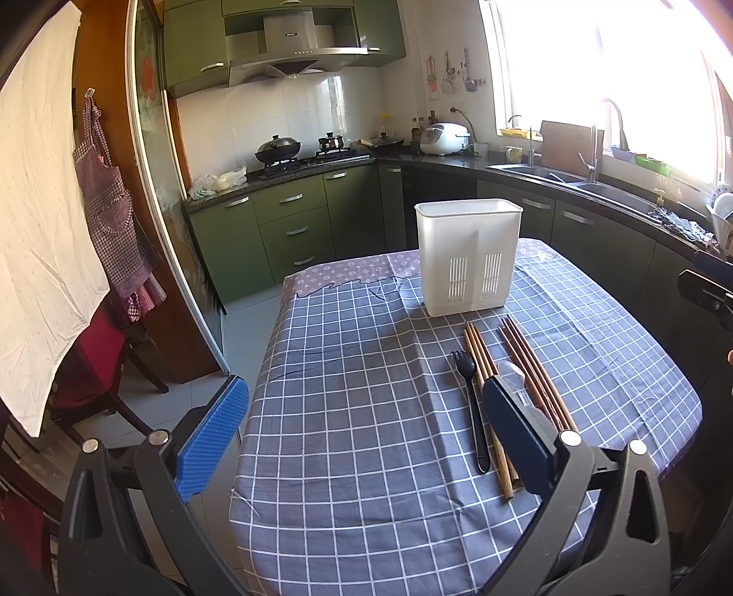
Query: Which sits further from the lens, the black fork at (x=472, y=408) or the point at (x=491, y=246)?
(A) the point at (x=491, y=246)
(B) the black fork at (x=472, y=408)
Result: A
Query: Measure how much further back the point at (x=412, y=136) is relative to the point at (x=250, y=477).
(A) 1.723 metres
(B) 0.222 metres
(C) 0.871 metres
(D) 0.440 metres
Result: A
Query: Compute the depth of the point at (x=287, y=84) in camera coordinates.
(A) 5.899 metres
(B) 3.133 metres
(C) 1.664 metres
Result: C
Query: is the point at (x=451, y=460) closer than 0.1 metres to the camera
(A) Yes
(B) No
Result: B
